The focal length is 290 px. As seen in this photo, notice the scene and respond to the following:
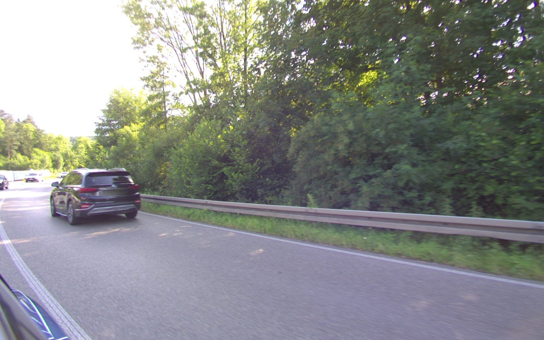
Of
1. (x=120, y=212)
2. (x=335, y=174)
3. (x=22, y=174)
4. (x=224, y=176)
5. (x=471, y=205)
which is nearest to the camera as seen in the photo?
(x=471, y=205)

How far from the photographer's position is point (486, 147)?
21.6 feet

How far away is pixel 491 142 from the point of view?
5782 mm

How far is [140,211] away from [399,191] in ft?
21.7

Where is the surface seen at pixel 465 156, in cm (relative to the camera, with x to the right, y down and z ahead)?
(445, -29, 672)

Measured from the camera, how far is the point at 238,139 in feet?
38.8

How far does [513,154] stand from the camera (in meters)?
6.27

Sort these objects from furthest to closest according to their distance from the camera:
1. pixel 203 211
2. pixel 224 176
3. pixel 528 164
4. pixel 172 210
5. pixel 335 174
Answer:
pixel 224 176, pixel 172 210, pixel 203 211, pixel 335 174, pixel 528 164

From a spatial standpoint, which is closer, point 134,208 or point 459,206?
point 459,206

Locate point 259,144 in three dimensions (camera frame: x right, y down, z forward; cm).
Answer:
(-48, -93, 1102)

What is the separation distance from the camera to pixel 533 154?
5.77m

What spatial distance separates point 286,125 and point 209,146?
3130mm

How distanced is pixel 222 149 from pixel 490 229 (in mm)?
8810

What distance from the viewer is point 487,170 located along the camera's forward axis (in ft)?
21.1

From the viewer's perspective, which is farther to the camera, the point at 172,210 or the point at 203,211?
the point at 172,210

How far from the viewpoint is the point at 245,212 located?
8115 mm

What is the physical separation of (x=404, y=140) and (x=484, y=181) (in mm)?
2072

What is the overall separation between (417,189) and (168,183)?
1175 cm

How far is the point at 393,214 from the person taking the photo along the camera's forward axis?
6.65 metres

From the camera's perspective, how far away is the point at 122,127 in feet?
128

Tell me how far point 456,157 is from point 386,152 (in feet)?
5.14

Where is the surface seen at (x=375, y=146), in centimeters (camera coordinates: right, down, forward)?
(262, -58, 733)

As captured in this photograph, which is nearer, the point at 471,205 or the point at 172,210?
the point at 471,205
